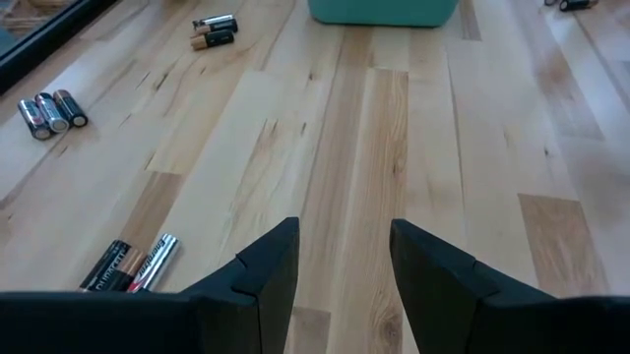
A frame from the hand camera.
Input: Robot, how far up or down in your own frame do you need to shift to line up with the silver battery at (167, 246)?
Output: Target offset 6 centimeters down.
Input: Exercise: find the lateral displacement from the fingertips to the silver battery at (167, 246).
Output: Roughly 11 centimeters left for the silver battery at (167, 246).
Input: Question for the scene: gripper goes 6 centimeters ahead in its facing direction — is the silver battery at (167, 246) still beyond it? (yes/no)
Output: yes
